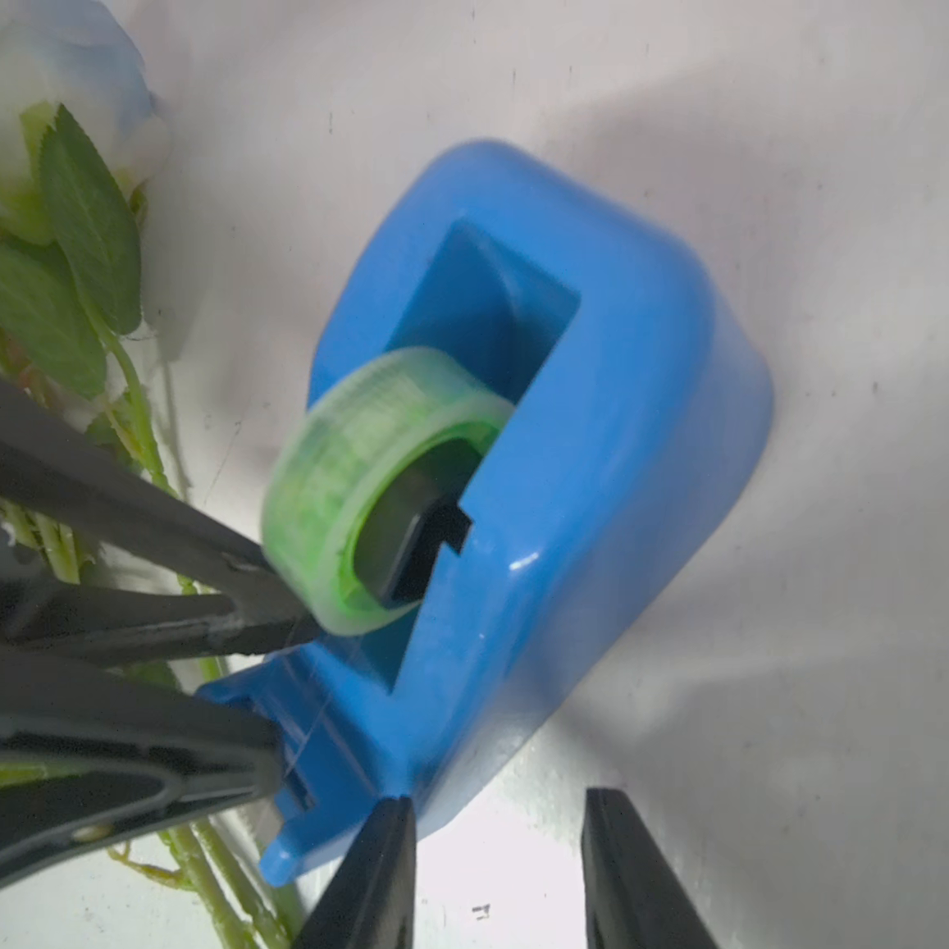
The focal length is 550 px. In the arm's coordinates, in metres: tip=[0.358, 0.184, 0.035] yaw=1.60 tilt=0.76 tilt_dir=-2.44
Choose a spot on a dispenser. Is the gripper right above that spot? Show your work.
Dispenser: at (618, 426)
Where the gripper would land: (523, 772)
Error right in the image ≈ 0.032 m
Error up in the image ≈ 0.056 m
Image right, in the arm's axes = (cos(yaw), sin(yaw)) = (cos(1.60), sin(1.60)) = (-0.029, 1.000)
Image up, in the arm's axes = (-sin(yaw), cos(yaw)) = (-1.000, -0.029)
Move = error right × image right + error up × image up = 0.032 × (-0.029, 1.000) + 0.056 × (-1.000, -0.029) = (-0.057, 0.030) m
Goal = tip + move = (0.358, 0.184) + (-0.057, 0.030) = (0.301, 0.214) m
Distance to move = √((-0.057)² + 0.030²) = 0.064 m
Lined up (within 0.02 m)? 0.064 ≥ 0.02, so no
